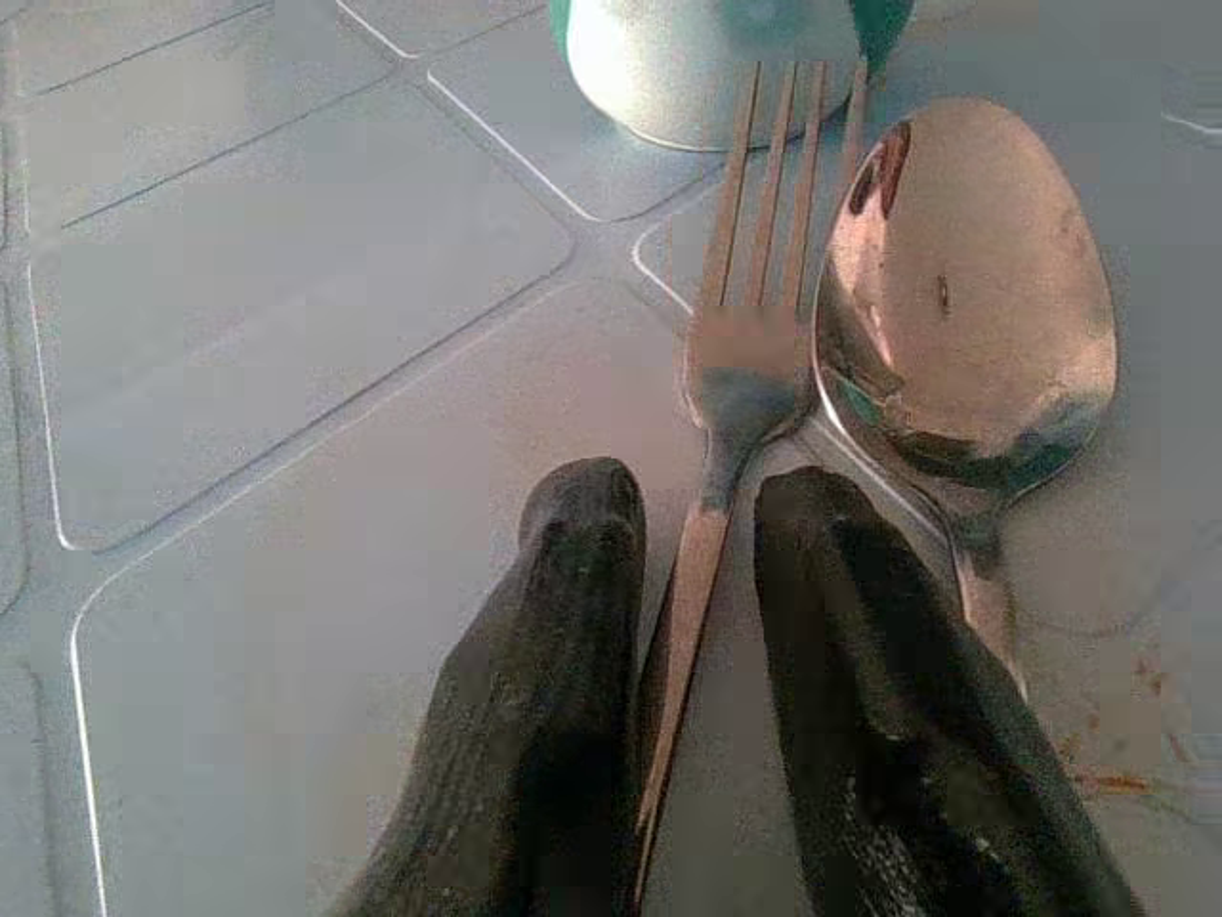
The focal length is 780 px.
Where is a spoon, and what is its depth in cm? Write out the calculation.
Location: (965, 325)
Opposite edges: (815, 341), (1097, 425)
Size in the image = sqrt((1097 - 815)**2 + (425 - 341)**2) = 294 px
Physical size ~ 3.9 cm
Depth = focal length * physical size / size in the image = 780 * 3.9 / 294 = 10.3 cm
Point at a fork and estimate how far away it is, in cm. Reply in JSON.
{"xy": [749, 390], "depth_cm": 11.9}
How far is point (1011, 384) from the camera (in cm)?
10.5
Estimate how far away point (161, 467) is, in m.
0.126
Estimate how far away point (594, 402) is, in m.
0.122
